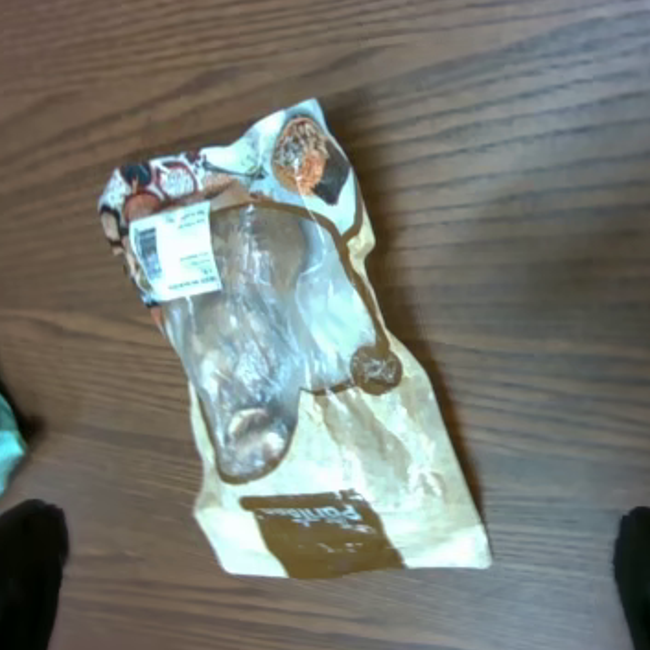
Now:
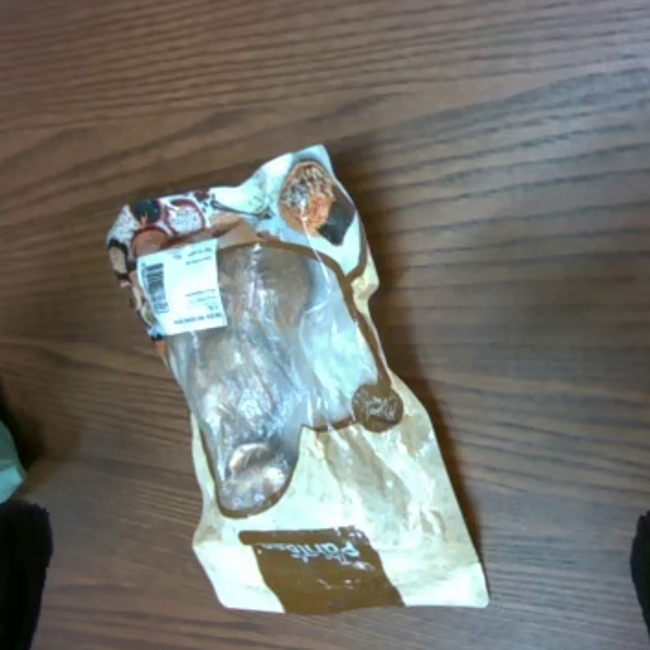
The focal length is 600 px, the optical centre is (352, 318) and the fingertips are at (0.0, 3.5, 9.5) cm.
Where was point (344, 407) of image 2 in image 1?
[343, 370]
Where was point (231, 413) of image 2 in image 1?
[228, 378]
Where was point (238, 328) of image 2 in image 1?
[233, 292]
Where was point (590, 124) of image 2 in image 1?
[591, 72]
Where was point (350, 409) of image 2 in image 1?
[349, 372]
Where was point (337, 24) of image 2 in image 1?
out of view
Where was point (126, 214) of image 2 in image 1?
[116, 178]
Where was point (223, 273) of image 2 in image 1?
[217, 236]
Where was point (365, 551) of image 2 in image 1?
[366, 514]
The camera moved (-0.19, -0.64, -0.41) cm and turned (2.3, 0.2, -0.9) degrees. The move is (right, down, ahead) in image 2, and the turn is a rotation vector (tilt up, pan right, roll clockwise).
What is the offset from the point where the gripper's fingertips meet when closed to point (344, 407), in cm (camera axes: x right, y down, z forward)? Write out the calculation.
Match in image 1: (343, 370)
Lens distortion: small
Without the rotation = (343, 370) rotated by (-2.3, -0.2, 0.9) degrees = (340, 394)
Parallax in y = 394 − 407 = -13 px
Pixels from centre = 394 − 318 = 76 px
Depth = (focal length × move down − pixels from centre × move ahead) ÷ parallax = (600 × (-0.64) − 76 × (-0.41)) ÷ (-13) = (-384 − (-31.16)) ÷ (-13) = -352.84 ÷ (-13) = 27.1 cm
Right of the camera = (x − centre x) × depth ÷ focal length = (344 − 352) × 27.1 ÷ 600 = -0.4 cm
Down from the camera = (y − centre y) × depth ÷ focal length = (407 − 318) × 27.1 ÷ 600 = 4.0 cm
Offset = (right, down, depth) − fingertips = (-0.4, 4.0, 27.1) − (0.0, 3.5, 9.5) = (-0.4, 0.5, 17.6) cm
Between the fingers? no
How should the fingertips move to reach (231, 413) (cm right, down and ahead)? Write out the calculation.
Match in image 1: (228, 378)
Lens distortion: small, but the point shifts too little to triangulate reliably
Depth ≈ 28.2 cm
Right of the camera = (x − centre x) × depth ÷ focal length = (231 − 352) × 28.2 ÷ 600 = -5.7 cm
Down from the camera = (y − centre y) × depth ÷ focal length = (413 − 318) × 28.2 ÷ 600 = 4.5 cm
Offset = (right, down, depth) − fingertips = (-5.7, 4.5, 28.2) − (0.0, 3.5, 9.5) = (-5.7, 1.0, 18.7) cm
Between the fingers? no
